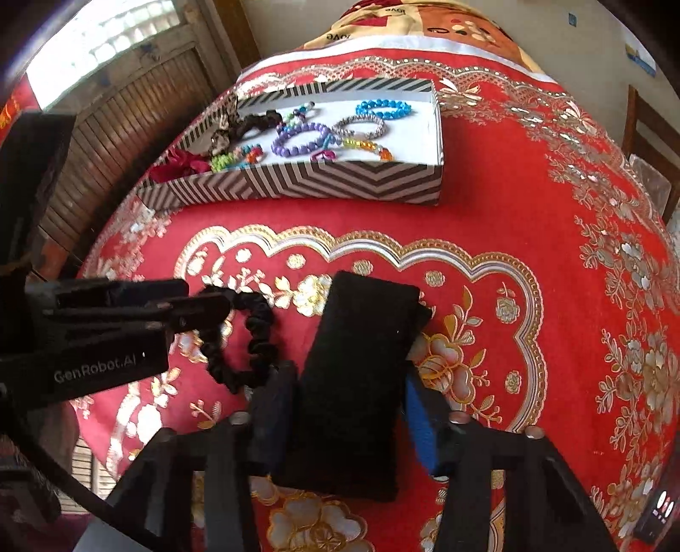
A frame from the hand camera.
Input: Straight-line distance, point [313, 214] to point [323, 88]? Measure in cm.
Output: 24.9 cm
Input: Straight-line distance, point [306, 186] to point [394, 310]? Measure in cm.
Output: 12.2 cm
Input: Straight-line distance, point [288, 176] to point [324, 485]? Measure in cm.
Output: 19.1 cm
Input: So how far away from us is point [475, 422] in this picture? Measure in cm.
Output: 7.2 cm
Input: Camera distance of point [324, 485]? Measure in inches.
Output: 3.4 in
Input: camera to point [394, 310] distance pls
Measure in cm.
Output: 11.6 cm
